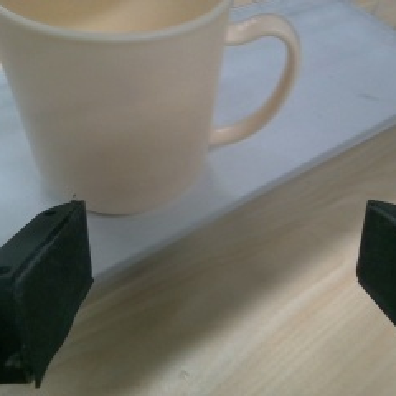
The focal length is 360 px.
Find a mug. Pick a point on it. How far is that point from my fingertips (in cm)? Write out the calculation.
Where the fingertips would meet: at (219, 222), depth ≈ 11.4 cm
Mug: at (114, 99), depth ≈ 11.5 cm
Ahead = object depth − fingertip depth = 11.5 − 11.4 = 0.1 cm
Right of the fingertips ≈ -3.3 cm
Down from the fingertips ≈ -3.9 cm
Distance = √(ahead² + right² + down²) = √(0.1² + (-3.3)² + (-3.9)²) = 5.1 cm
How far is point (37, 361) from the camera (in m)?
0.068
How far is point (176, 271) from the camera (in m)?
0.173
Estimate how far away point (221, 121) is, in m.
0.217
